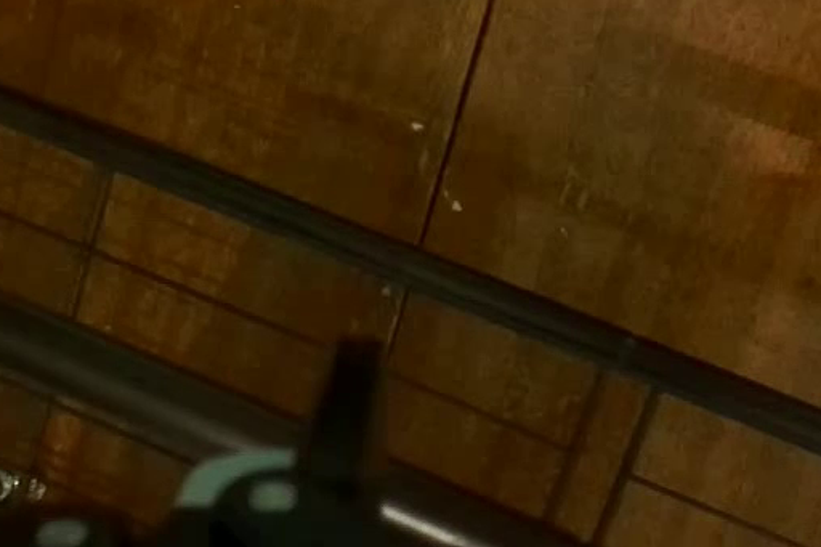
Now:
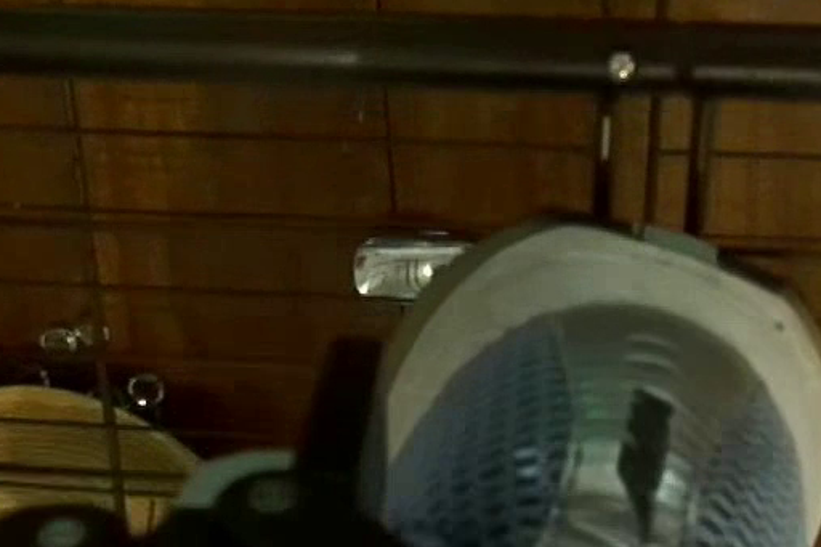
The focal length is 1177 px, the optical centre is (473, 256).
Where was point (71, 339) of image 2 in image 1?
[7, 483]
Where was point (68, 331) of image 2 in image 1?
[6, 474]
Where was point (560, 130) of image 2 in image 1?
[536, 464]
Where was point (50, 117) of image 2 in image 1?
[75, 274]
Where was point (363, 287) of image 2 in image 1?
out of view
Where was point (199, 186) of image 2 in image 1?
hidden
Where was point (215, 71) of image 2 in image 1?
[141, 418]
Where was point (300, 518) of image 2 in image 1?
on the gripper
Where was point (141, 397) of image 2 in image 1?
out of view
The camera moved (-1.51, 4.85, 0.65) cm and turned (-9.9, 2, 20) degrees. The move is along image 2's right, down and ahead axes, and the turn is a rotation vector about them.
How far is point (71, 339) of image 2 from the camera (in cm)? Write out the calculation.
In image 1: (7, 483)
Lens distortion: small
Corrected for the turn = (7, 483) rotated by (9.9, -2, -20) degrees = (44, 432)
Shift in y = 432 − 339 = 93 px
Pixels from centre = 432 − 256 = 176 px
Depth = (focal length × move down − pixels from centre × move ahead) ÷ shift = (1177 × 4.85 − 176 × 0.65) ÷ 93 = (5708.45 − 114.4) ÷ 93 = 5594.05 ÷ 93 = 60.2 cm
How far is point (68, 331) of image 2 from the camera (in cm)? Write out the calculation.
In image 1: (6, 474)
Lens distortion: small
Corrected for the turn = (6, 474) rotated by (9.9, -2, -20) degrees = (39, 424)
Shift in y = 424 − 331 = 93 px
Pixels from centre = 424 − 256 = 168 px
Depth = (focal length × move down − pixels from centre × move ahead) ÷ shift = (1177 × 4.85 − 168 × 0.65) ÷ 93 = (5708.45 − 109.2) ÷ 93 = 5599.25 ÷ 93 = 60.2 cm
